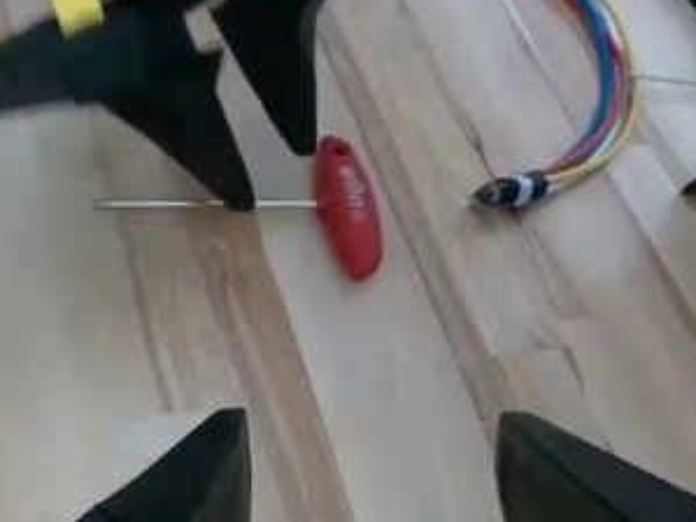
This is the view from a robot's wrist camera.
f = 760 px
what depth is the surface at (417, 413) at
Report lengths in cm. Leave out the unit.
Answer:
30.6
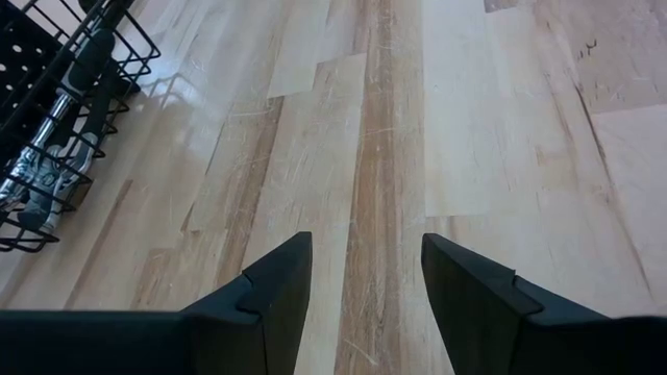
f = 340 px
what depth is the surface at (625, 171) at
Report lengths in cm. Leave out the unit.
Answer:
16.2
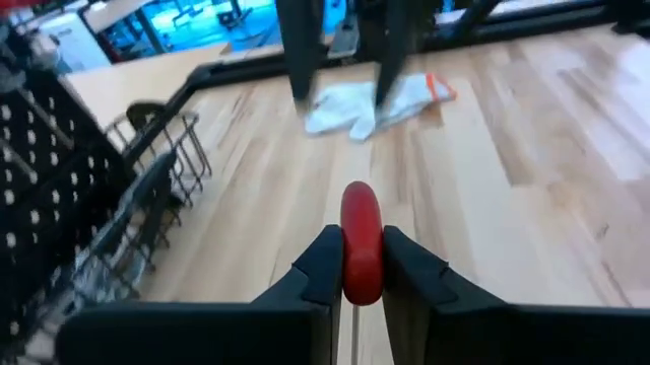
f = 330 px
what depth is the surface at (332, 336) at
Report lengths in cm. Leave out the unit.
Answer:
6.9
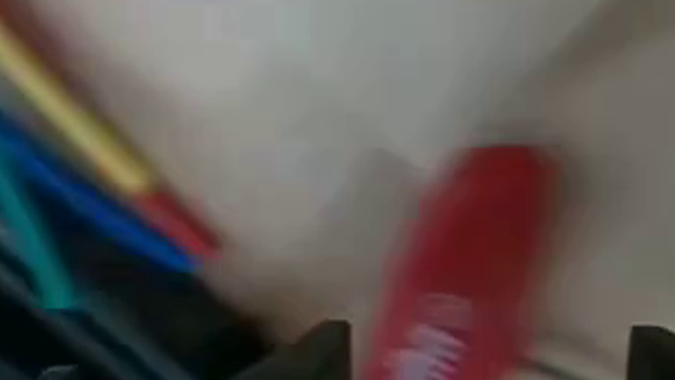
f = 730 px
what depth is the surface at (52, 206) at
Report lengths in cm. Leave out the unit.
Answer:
14.6
